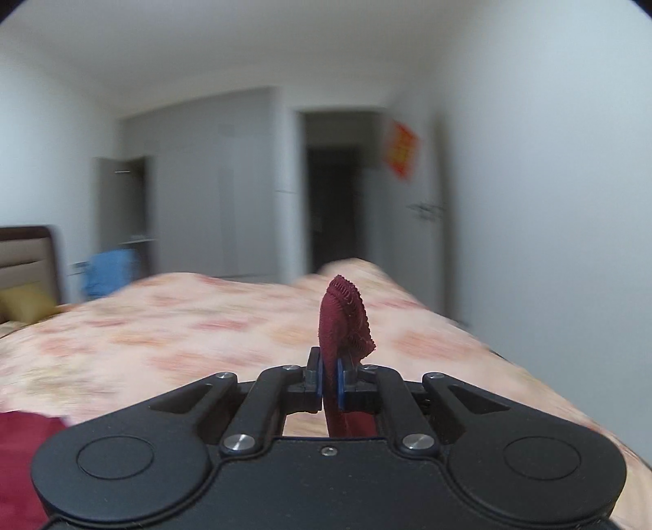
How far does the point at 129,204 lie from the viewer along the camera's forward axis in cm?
275.8

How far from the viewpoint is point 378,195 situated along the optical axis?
12.741 feet

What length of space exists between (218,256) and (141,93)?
6.948ft

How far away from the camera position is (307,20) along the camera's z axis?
1.749 m

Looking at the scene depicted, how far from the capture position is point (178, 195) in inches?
100.96

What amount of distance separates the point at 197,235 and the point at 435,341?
2573 mm

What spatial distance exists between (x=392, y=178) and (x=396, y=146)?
11.37 inches

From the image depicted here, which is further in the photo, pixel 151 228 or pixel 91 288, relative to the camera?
pixel 151 228

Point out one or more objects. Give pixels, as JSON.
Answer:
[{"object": "sleeve cuff", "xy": [344, 322]}]

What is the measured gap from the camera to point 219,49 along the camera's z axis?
6.595 feet

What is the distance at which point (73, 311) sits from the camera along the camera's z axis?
961mm

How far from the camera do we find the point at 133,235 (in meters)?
2.834

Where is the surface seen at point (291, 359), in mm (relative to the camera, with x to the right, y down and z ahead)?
(-71, 142, 541)

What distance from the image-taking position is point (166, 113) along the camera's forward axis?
244.8cm

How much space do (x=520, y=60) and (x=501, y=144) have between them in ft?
1.852

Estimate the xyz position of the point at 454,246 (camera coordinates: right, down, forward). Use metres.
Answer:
(0.998, -0.280, 2.296)

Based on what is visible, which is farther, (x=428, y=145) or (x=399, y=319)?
(x=428, y=145)

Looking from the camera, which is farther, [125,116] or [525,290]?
[125,116]
